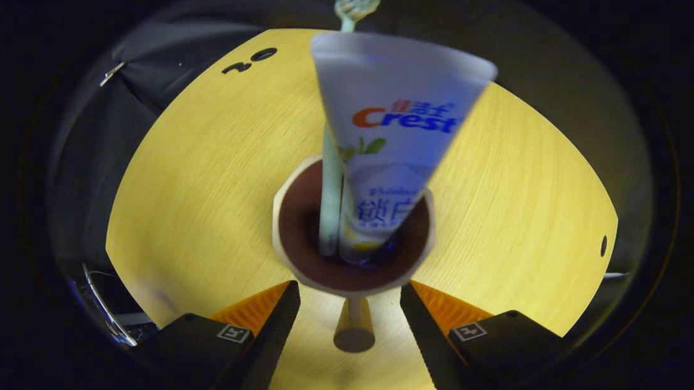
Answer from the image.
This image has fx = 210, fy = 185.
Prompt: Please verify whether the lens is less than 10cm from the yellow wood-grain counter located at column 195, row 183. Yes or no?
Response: No.

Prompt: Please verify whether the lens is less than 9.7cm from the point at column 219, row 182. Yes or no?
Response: No.

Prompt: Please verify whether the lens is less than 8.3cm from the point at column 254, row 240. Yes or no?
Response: No.

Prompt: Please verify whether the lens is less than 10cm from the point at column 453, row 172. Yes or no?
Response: No.

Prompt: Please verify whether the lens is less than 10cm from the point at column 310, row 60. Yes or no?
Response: No.

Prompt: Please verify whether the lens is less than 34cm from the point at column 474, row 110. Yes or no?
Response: Yes.

